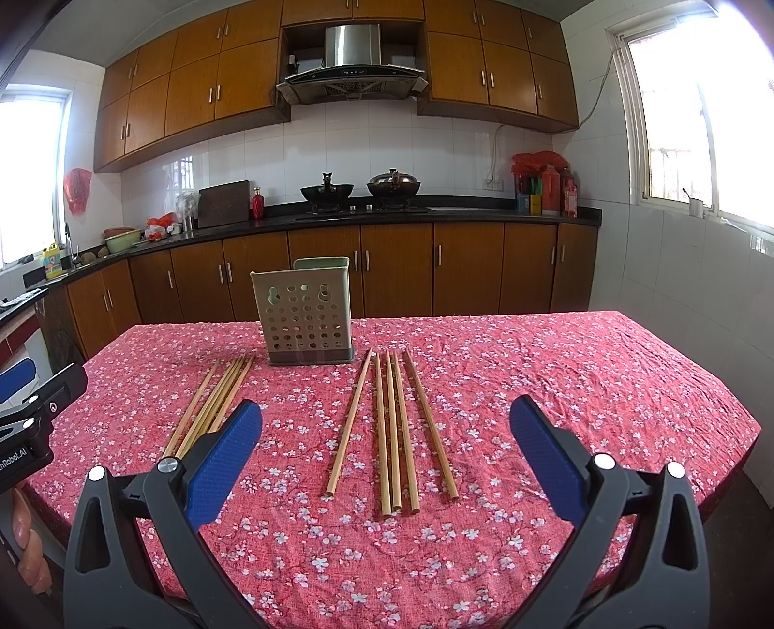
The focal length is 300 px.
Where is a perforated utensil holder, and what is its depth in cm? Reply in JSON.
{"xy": [305, 315], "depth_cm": 39.7}
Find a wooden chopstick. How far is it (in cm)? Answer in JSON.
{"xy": [420, 389], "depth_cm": 35.8}
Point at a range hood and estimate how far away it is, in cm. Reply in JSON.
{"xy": [353, 73], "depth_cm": 124.8}
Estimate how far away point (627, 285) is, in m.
1.371
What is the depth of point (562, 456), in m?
0.067
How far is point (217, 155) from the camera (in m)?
1.709
